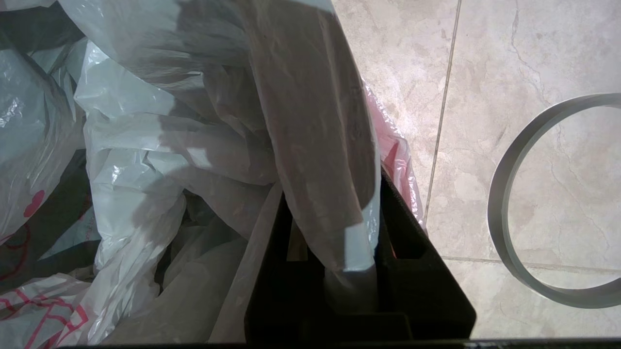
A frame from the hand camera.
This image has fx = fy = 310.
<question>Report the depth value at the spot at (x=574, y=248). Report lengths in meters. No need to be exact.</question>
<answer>0.32 m</answer>
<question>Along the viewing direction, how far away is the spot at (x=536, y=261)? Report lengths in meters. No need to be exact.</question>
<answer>0.32 m</answer>
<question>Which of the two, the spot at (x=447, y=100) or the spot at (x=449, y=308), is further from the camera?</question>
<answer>the spot at (x=447, y=100)</answer>
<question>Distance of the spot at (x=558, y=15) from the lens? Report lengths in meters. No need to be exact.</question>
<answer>0.28 m</answer>
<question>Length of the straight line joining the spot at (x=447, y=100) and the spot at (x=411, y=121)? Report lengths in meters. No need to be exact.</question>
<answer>0.04 m</answer>
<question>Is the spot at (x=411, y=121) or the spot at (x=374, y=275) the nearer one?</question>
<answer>the spot at (x=374, y=275)</answer>
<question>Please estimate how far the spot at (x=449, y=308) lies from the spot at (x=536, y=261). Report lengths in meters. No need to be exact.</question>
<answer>0.33 m</answer>
